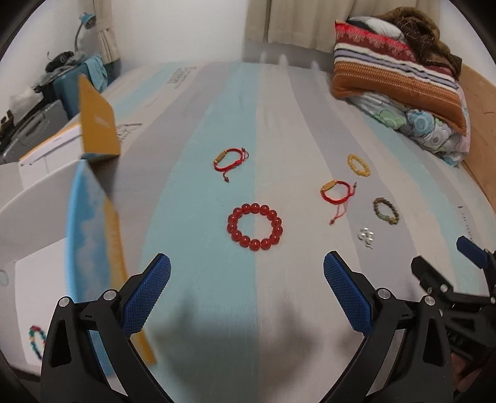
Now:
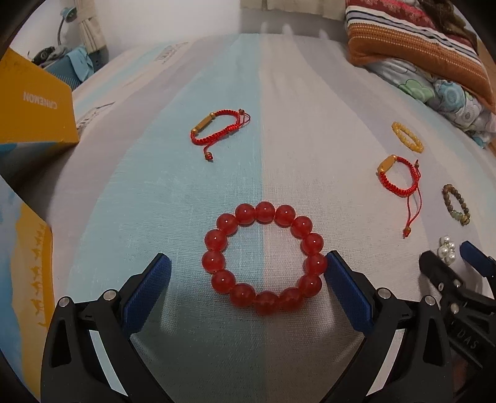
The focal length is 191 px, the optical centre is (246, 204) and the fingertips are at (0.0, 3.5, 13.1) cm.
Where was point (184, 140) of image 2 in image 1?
[209, 166]
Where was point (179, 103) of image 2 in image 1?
[200, 136]
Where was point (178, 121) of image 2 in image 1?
[201, 151]
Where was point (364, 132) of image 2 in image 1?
[321, 164]
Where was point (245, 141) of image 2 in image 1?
[245, 170]
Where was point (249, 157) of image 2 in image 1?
[248, 180]
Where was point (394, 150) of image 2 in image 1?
[340, 175]
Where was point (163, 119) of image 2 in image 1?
[191, 149]
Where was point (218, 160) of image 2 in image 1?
[231, 181]
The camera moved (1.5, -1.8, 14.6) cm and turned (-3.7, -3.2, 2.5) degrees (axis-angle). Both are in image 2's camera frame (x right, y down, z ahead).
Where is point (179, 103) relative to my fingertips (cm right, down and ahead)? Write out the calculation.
Same point in image 1: (200, 136)
Lens distortion: too large to triangulate
Estimated depth ~ 25.0 cm
Right of the camera ~ -10.3 cm
Down from the camera ~ -15.4 cm
From the fingertips = (right, down, depth) - fingertips = (-10.3, -15.4, 25.0) - (0.0, 3.5, 13.1) = (-10.3, -18.9, 11.9) cm
Between the fingers? no
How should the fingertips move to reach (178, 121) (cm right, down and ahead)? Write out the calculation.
Same point in image 1: (201, 151)
Lens distortion: too large to triangulate
Estimated depth ~ 21.3 cm
Right of the camera ~ -8.6 cm
Down from the camera ~ -10.4 cm
From the fingertips = (right, down, depth) - fingertips = (-8.6, -10.4, 21.3) - (0.0, 3.5, 13.1) = (-8.6, -13.9, 8.2) cm
Between the fingers? no
